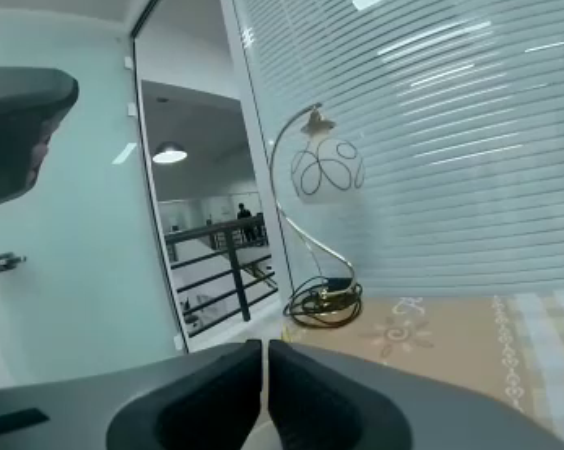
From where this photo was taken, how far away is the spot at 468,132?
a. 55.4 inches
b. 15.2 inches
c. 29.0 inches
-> b.
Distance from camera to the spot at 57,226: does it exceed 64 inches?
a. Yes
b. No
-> b.
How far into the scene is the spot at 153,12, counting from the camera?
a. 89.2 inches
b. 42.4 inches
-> b.
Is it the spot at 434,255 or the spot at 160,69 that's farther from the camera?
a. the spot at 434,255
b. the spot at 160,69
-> b.
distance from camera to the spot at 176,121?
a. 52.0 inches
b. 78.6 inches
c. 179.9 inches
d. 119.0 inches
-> d.
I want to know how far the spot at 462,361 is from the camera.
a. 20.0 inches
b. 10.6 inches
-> b.
